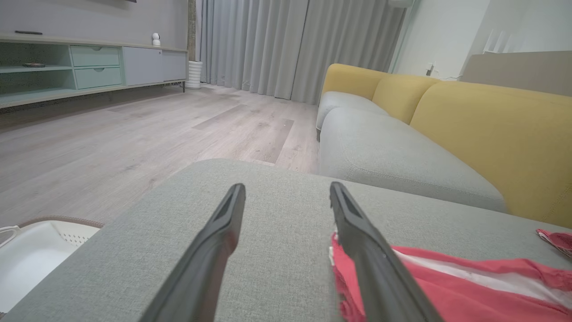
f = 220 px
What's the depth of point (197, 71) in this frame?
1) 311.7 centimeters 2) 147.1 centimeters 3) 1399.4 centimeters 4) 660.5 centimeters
1) 311.7 centimeters
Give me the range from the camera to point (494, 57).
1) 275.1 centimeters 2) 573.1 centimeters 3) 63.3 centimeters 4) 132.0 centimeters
4) 132.0 centimeters
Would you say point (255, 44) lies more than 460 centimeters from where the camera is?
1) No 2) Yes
1) No
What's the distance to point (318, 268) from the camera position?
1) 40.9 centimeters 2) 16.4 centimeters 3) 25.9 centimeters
3) 25.9 centimeters
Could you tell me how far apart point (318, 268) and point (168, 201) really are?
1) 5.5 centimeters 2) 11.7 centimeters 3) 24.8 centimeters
3) 24.8 centimeters
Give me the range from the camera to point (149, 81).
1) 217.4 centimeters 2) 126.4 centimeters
1) 217.4 centimeters
